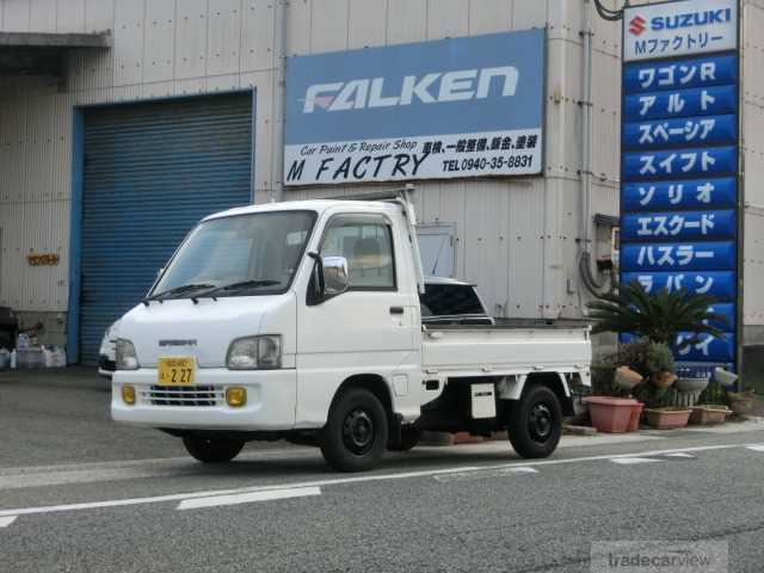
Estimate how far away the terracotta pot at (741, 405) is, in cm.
1918.8
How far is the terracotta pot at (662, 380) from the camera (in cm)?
1756.2
